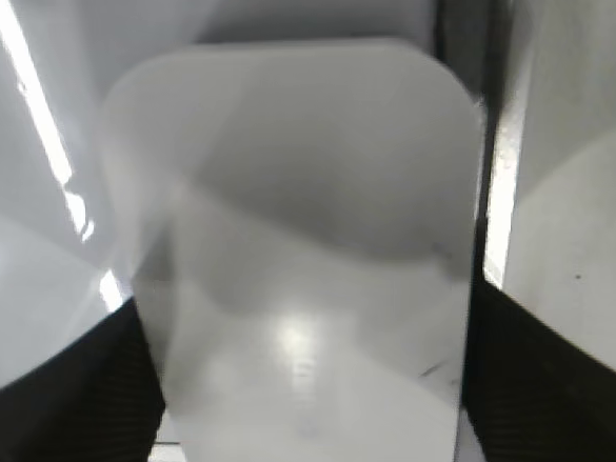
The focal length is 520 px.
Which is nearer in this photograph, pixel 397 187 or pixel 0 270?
pixel 397 187

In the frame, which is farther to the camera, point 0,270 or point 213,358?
point 0,270

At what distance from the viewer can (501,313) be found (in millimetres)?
99

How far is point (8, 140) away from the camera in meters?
0.129

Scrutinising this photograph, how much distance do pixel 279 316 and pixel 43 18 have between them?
81mm

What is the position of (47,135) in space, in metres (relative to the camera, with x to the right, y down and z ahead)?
(-0.063, -0.023, 0.127)

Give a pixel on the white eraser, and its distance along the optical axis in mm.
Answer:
(308, 183), 88 mm

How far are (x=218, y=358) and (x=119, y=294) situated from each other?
64 millimetres

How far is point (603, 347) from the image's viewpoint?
152 mm

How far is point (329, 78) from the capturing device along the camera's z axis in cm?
8.1

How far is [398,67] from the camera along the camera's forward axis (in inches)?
3.11

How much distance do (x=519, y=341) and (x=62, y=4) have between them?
11.2 cm

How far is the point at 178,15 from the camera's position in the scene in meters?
0.107

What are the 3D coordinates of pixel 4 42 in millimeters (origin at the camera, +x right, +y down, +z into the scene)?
(-67, -42, 115)

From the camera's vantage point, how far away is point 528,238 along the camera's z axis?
13.2 cm

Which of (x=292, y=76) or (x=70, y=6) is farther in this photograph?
(x=70, y=6)

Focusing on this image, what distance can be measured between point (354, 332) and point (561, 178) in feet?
0.210

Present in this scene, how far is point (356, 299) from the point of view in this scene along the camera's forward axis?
0.097 metres
